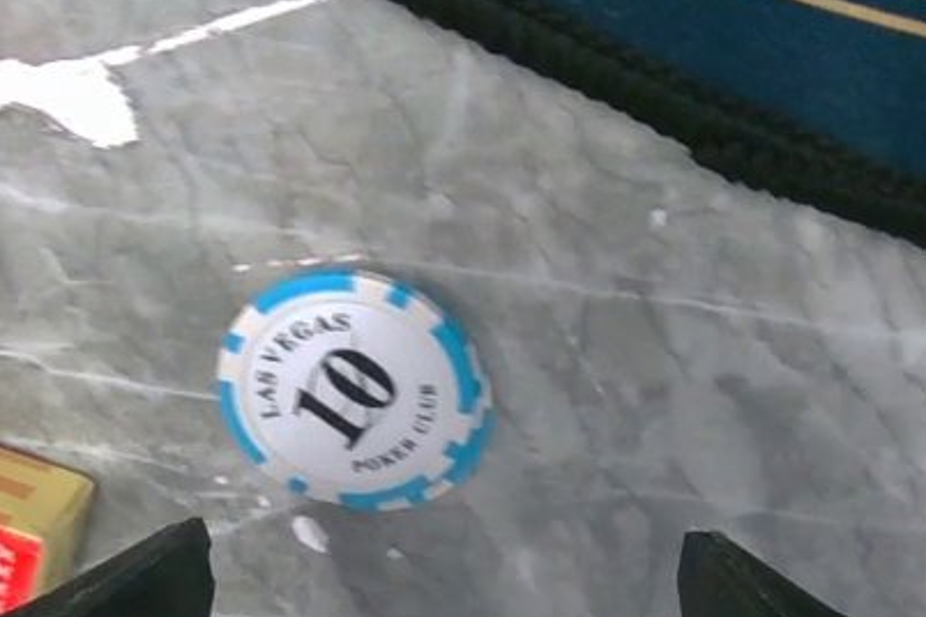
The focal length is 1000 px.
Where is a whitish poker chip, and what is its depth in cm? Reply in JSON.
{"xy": [355, 394], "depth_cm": 15.5}
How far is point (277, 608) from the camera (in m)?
0.189
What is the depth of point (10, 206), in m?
0.153
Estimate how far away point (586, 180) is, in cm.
14.6
